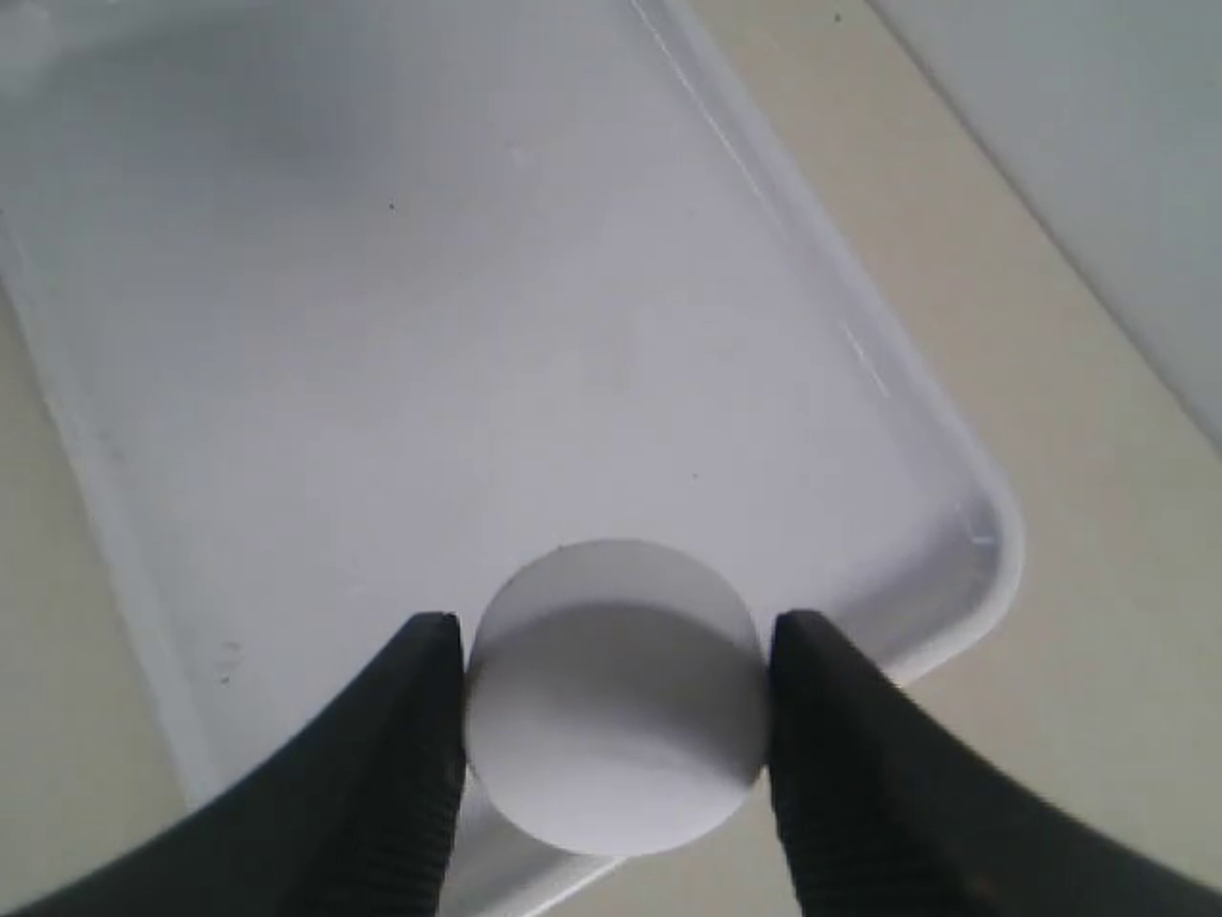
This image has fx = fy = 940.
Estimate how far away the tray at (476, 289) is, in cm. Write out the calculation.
True size ≈ 20.5 cm
Opposite edges: (94, 523), (846, 250)
Apparent size = sqrt((846 - 94)^2 + (523 - 250)^2) = 800 px
Depth = focal length * true size / apparent size = 940 * 20.5 / 800 = 24.1 cm
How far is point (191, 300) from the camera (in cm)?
23.7
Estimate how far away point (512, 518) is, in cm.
22.9
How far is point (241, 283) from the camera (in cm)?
24.1
